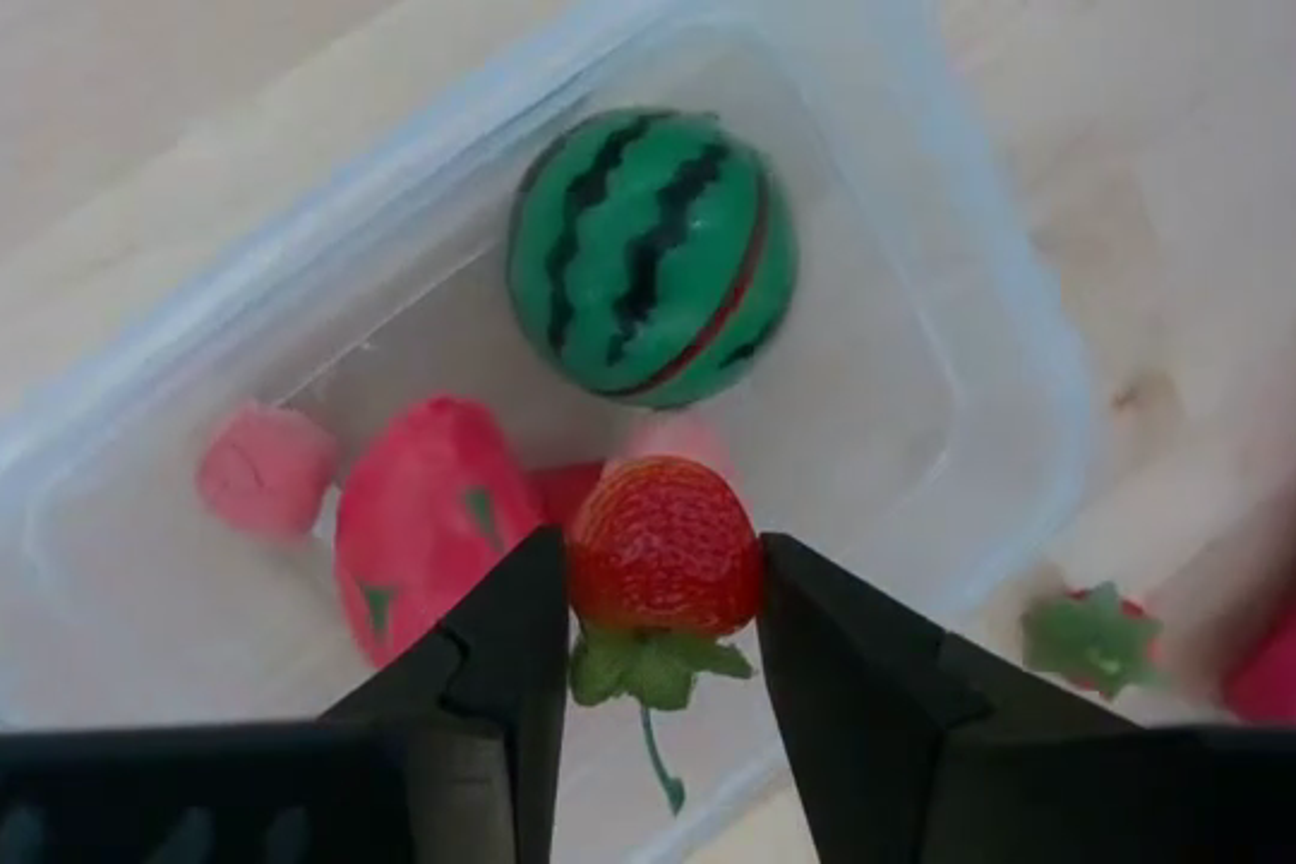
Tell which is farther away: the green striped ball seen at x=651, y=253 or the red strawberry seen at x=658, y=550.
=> the green striped ball
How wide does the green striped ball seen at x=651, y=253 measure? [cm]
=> roughly 5.6 centimeters
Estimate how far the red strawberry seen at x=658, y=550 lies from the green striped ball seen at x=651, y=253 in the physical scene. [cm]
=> roughly 6.3 centimeters
